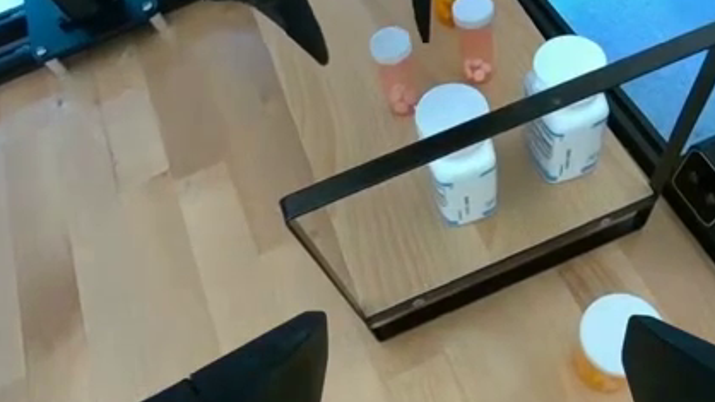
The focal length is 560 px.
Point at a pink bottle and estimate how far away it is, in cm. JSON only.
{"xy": [390, 43], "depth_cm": 35.1}
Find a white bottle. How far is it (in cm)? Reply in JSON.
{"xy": [454, 103], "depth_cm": 29.6}
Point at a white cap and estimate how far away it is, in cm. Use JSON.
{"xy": [474, 7], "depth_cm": 35.5}
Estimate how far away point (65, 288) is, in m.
0.43
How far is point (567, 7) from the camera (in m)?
1.58
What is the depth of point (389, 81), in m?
0.37
